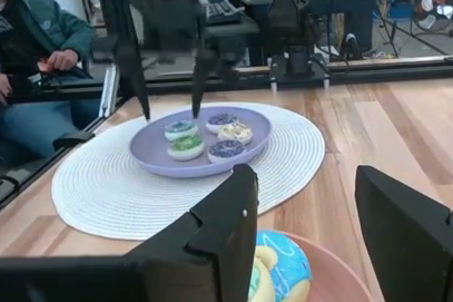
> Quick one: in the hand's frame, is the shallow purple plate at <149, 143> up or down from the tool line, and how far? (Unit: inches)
Move 6.2 in down.
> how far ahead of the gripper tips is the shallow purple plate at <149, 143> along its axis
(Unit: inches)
Roughly 14.5 in.
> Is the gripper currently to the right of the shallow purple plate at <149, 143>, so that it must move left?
yes
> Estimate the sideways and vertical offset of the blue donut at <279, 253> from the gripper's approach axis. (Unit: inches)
Move the gripper 0.2 in left and 5.3 in down.
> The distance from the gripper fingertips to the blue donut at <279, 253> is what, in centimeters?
Distance is 18.1 cm.
